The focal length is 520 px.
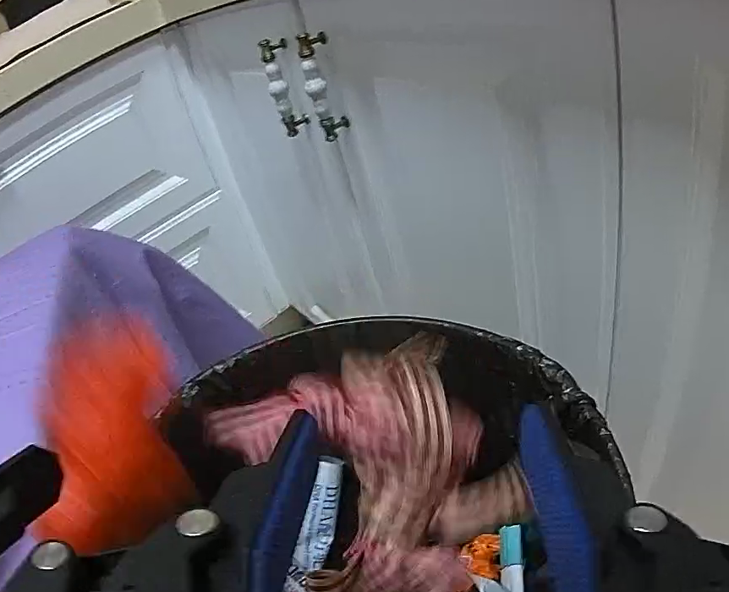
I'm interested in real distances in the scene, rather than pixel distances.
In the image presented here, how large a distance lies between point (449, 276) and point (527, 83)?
0.833ft

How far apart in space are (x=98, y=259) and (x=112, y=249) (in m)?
0.030

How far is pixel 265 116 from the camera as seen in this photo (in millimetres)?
663

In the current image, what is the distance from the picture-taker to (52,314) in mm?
293

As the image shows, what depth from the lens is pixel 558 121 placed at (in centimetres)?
31.0

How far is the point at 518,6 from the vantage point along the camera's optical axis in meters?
0.276

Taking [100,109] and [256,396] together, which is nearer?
[256,396]

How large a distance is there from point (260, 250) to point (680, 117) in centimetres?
88.2

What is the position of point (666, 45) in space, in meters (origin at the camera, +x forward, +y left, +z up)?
(0.215, -0.155, 0.133)

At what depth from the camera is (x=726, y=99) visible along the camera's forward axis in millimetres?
204

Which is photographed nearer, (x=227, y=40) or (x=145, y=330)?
(x=145, y=330)

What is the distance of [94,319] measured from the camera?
341mm

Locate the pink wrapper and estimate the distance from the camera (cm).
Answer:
(404, 442), 30.5 cm

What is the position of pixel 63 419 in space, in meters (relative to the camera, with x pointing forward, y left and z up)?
(0.230, 0.156, -0.062)

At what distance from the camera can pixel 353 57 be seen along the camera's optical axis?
0.444 metres

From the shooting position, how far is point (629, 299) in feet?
1.128

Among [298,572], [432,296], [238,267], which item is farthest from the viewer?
[238,267]

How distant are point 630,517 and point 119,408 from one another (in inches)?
11.20
